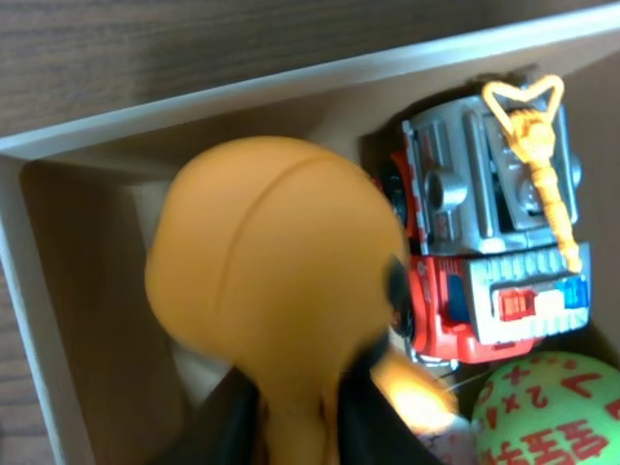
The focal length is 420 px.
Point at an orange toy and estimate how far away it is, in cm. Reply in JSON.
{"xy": [277, 253], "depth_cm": 8.0}
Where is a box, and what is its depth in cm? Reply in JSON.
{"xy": [75, 176], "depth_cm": 12.6}
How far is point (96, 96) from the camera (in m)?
0.187
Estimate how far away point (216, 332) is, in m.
0.081
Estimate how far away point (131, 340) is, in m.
0.145
